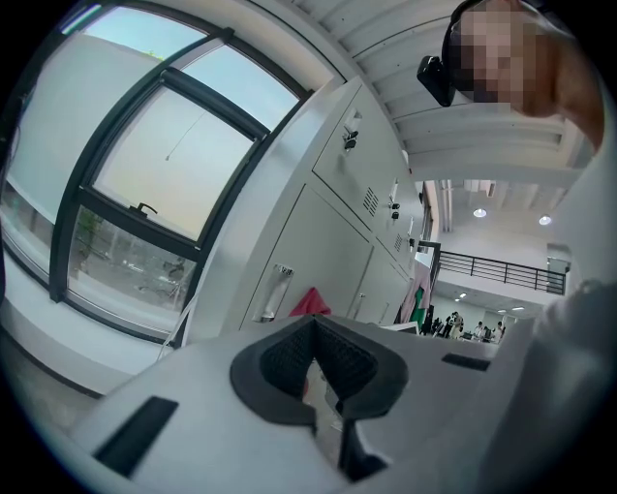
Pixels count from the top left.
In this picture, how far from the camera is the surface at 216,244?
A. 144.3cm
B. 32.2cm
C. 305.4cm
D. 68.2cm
D
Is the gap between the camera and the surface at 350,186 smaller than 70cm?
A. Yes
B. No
A
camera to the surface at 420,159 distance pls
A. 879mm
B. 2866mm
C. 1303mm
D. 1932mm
C
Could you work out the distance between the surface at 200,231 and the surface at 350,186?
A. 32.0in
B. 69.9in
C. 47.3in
A
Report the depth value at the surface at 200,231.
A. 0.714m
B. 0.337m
A
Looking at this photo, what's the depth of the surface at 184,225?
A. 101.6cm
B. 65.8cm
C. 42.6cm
B
